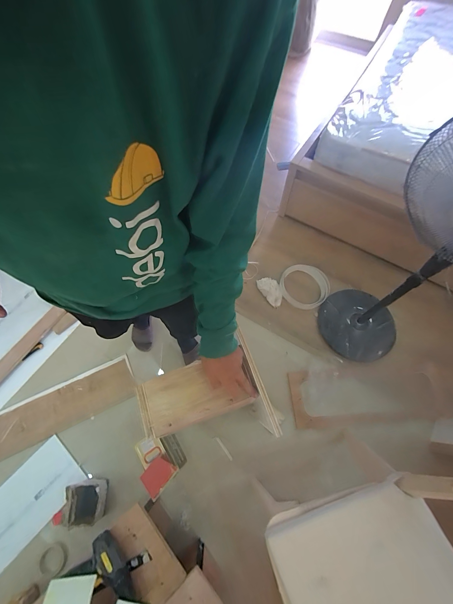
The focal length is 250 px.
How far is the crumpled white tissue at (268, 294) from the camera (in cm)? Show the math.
Opposite edges: (258, 279), (278, 307)
Real size: about 19.0 cm
Size in the image = sqrt((278 - 258)^2 + (307 - 279)^2) = 34 px
Depth = focal length * real size / size in the image = 250 * 19.0 / 34 = 139.7 cm
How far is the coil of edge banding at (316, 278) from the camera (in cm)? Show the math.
Opposite edges: (279, 286), (330, 286)
Real size: about 28.0 cm
Size in the image = 330 - 279 = 51 px
Depth = focal length * real size / size in the image = 250 * 28.0 / 51 = 137.3 cm
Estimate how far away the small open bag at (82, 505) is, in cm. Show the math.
Opposite edges: (88, 478), (88, 526)
Real size: about 18.4 cm
Size in the image = 526 - 478 = 48 px
Depth = focal length * real size / size in the image = 250 * 18.4 / 48 = 95.8 cm
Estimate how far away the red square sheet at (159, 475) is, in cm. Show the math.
Opposite edges: (175, 466), (150, 498)
Real size: about 13.6 cm
Size in the image = sqrt((175 - 150)^2 + (498 - 466)^2) = 41 px
Depth = focal length * real size / size in the image = 250 * 13.6 / 41 = 82.9 cm
